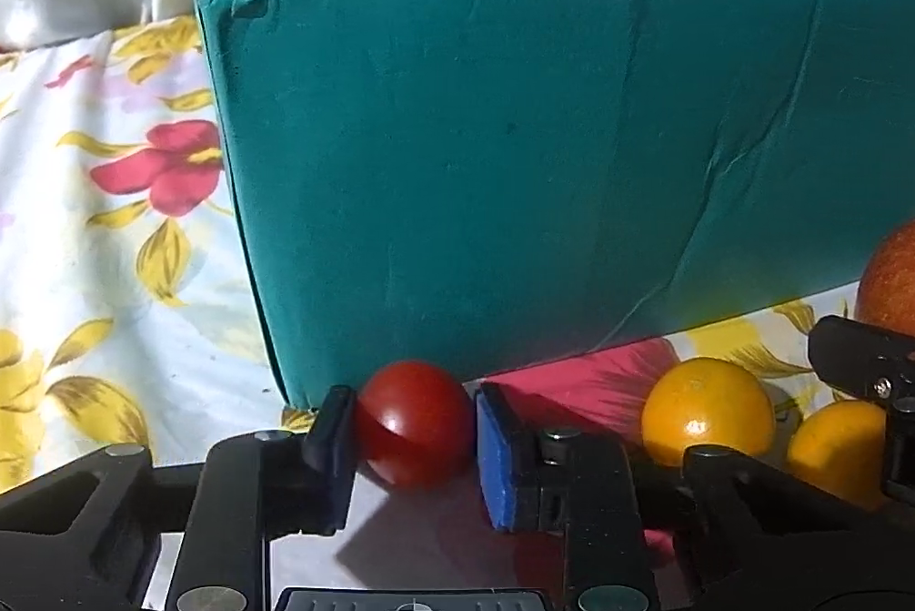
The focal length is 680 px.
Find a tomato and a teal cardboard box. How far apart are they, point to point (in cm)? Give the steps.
Tomato: pixel (417, 414), depth: about 13.4 cm
Teal cardboard box: pixel (537, 102), depth: about 12.6 cm
Difference across the image: about 6.5 cm
Depth difference = 13.4 - 12.6 = 0.8 cm
Distance = sqrt(difference across the image^2 + depth difference^2) = sqrt(6.5^2 + 0.8^2) = 6.5 cm
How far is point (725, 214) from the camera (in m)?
0.158
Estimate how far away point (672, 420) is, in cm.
14.0
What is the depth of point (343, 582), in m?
0.135
